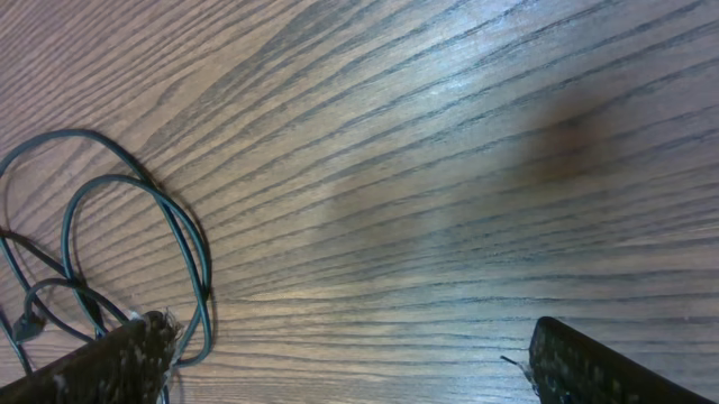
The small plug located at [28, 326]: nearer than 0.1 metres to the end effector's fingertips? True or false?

False.

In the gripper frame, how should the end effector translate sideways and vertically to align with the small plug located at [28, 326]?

0.276 metres left, 0.151 metres down.

